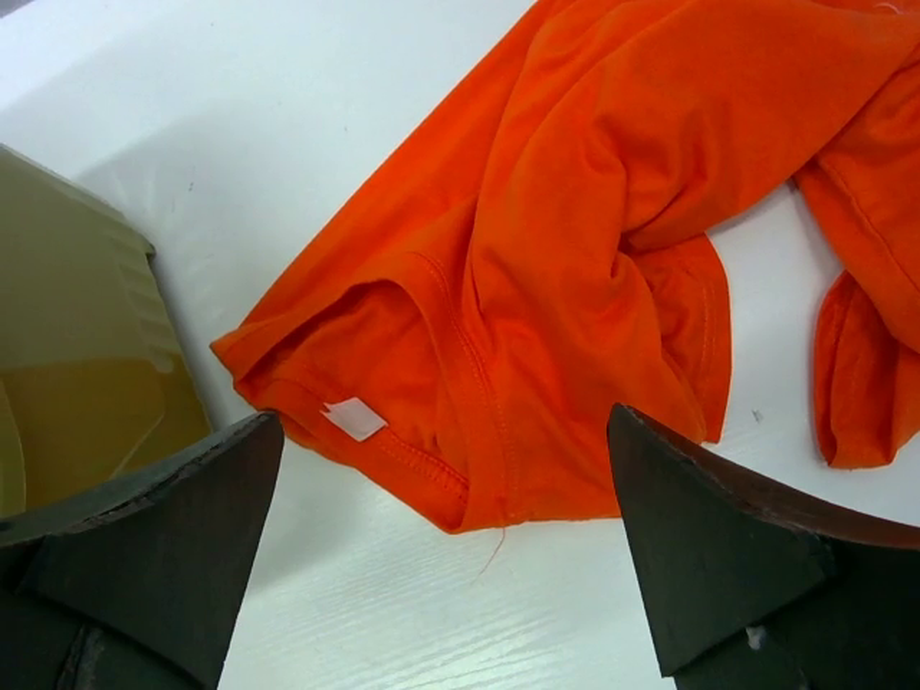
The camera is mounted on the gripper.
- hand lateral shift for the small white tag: 53 millimetres left.
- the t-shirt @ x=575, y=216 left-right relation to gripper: Right.
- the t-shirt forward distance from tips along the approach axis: 137 millimetres.
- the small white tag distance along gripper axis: 88 millimetres.
